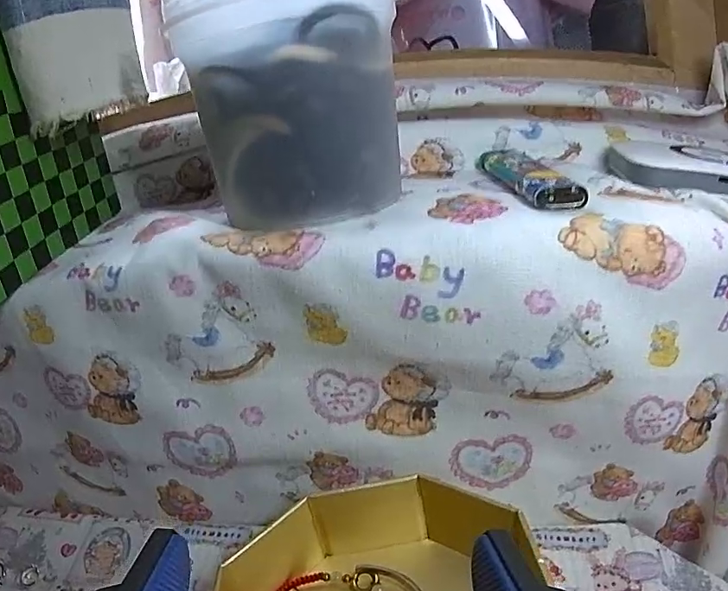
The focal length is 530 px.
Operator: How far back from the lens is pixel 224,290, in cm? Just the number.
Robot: 19.7
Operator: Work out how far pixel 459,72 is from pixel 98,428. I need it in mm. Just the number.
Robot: 276
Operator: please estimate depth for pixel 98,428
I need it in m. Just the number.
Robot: 0.230
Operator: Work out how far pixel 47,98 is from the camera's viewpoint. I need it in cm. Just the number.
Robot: 20.1
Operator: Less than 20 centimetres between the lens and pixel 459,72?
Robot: no
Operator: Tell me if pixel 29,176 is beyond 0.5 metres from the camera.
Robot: no
